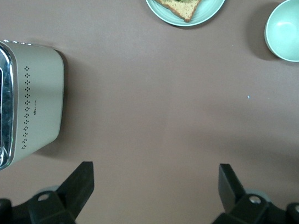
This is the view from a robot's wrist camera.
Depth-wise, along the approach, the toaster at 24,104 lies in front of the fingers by 24.6cm.
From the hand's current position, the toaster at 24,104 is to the left.
